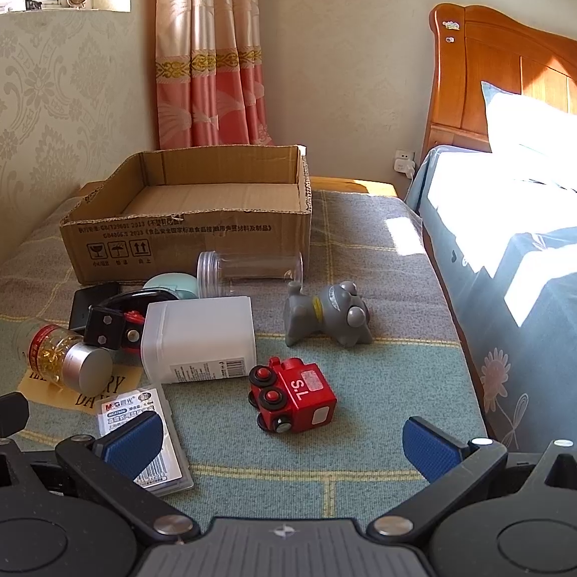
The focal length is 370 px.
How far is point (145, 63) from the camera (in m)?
0.738
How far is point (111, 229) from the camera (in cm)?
32.0
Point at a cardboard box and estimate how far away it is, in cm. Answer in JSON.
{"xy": [250, 214], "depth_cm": 31.8}
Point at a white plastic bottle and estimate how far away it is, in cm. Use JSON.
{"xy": [192, 338], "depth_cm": 26.0}
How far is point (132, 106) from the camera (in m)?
0.739
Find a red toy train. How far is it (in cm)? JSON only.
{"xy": [292, 397], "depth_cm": 23.9}
